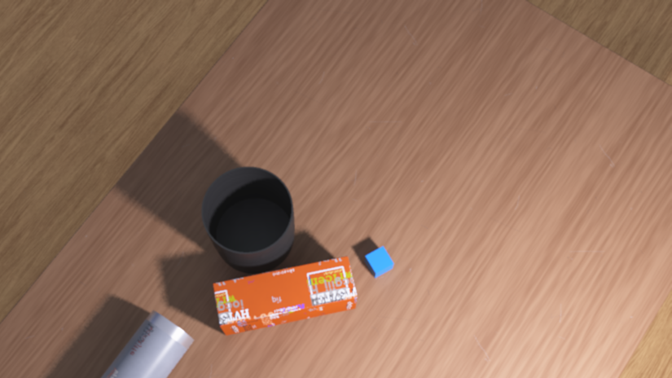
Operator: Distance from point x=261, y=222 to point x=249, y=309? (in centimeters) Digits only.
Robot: 16
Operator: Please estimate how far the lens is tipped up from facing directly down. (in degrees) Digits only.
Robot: 19
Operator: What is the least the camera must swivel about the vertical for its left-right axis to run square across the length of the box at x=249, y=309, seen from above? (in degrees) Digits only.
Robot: 76
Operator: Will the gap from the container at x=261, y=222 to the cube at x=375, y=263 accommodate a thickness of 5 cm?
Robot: Yes.
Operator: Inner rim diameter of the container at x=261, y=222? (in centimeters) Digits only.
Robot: 11
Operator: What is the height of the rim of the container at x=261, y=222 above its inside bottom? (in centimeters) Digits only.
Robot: 12
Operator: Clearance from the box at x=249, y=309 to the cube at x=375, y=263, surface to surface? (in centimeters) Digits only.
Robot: 3
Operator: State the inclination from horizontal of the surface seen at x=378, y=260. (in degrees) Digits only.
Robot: 0
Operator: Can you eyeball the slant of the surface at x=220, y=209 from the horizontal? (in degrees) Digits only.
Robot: 87
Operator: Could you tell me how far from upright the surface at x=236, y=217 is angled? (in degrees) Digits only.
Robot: 90
